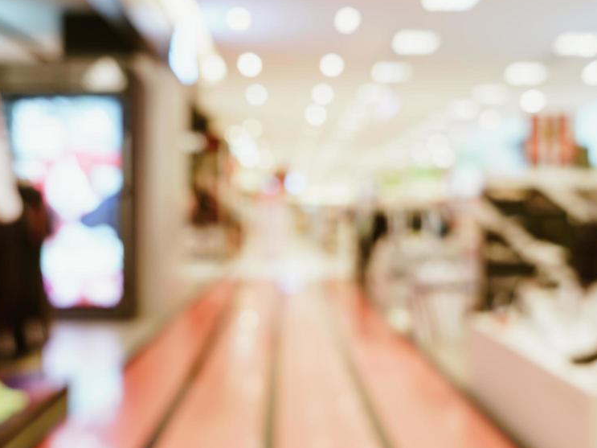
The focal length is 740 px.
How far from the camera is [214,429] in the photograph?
400 centimetres

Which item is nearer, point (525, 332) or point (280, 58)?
point (525, 332)

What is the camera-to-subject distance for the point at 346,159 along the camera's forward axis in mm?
29489

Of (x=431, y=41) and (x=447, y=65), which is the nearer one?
(x=431, y=41)

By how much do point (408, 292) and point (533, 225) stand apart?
7.90 ft

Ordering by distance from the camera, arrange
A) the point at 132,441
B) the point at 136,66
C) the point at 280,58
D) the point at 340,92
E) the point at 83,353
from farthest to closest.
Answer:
the point at 340,92
the point at 280,58
the point at 136,66
the point at 83,353
the point at 132,441

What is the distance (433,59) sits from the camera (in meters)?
10.0

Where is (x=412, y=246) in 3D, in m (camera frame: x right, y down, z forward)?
(1.31, 0.26, 8.41)

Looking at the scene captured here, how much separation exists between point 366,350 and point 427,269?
3.93 feet

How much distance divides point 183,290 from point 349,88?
4358 millimetres

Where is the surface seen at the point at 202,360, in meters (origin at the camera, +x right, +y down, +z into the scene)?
(-0.77, 1.09, 5.93)

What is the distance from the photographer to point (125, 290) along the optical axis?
26.1ft

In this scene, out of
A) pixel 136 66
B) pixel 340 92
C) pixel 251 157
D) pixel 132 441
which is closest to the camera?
pixel 132 441

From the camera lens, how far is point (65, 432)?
156 inches

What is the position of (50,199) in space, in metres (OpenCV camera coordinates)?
(-2.61, -0.25, 7.82)

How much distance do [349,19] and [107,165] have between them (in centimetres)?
299

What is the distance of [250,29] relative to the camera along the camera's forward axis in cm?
825

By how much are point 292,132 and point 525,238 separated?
1452 centimetres

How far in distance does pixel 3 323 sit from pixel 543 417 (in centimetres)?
359

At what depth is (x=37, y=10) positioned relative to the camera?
7959 millimetres

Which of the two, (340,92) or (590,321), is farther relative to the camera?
(340,92)

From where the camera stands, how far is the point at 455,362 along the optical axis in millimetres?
5861

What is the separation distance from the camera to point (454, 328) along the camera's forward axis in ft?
24.3
